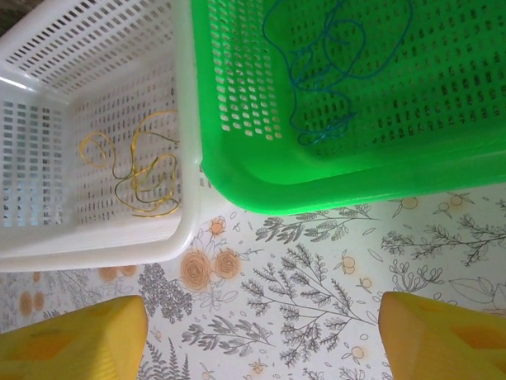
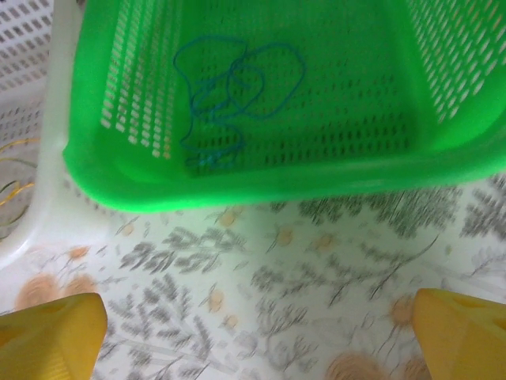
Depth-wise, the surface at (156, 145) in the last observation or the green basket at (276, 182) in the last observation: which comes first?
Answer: The green basket at (276, 182) in the last observation.
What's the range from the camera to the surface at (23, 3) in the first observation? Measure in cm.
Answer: 51.4 cm.
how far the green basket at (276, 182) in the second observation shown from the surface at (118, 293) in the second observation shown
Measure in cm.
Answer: 18.0 cm.
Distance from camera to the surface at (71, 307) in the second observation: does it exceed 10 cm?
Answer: No.
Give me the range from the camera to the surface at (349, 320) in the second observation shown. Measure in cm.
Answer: 20.1 cm.
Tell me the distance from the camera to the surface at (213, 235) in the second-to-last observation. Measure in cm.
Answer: 32.9 cm.
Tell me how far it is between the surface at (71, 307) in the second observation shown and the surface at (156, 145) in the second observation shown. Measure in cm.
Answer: 18.3 cm.
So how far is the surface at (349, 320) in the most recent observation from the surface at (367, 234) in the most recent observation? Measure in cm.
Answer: 6.0 cm.
